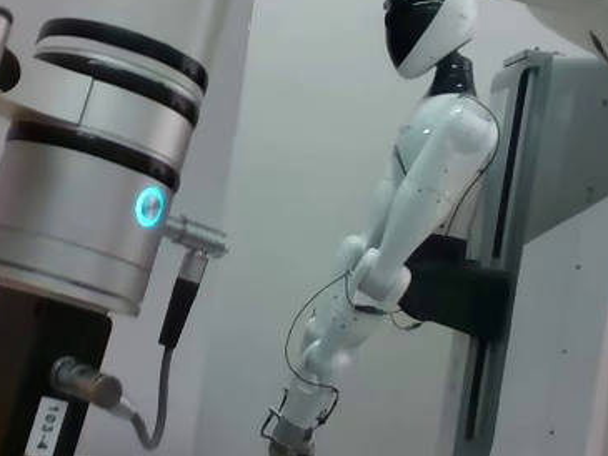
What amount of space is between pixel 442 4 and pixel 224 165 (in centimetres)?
128.5

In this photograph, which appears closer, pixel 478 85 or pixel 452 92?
pixel 452 92

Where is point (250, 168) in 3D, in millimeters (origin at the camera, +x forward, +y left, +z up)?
(2447, 129, 143)

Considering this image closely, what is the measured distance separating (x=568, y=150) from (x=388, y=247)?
1.304 feet

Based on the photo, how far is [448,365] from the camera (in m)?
2.109

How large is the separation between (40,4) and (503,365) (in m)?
1.431

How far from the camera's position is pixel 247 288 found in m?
2.479

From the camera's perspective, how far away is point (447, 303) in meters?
1.976

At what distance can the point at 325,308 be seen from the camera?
1.994m

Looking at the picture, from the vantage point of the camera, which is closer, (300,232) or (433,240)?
(433,240)

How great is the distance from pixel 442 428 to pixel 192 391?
1.391 metres

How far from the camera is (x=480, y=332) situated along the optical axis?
1.989m

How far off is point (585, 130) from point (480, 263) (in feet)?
1.048

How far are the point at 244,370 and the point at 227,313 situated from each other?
14.9cm

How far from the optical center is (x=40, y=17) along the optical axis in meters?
0.773

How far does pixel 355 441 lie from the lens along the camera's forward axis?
2.314m

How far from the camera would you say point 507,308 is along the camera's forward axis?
6.488ft

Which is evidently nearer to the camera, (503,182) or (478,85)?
(503,182)

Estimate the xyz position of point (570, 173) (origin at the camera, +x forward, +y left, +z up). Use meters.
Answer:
(1.958, -0.500, 0.102)

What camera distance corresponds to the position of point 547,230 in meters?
1.966

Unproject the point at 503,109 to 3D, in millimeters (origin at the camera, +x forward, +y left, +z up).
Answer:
(2029, -391, 235)
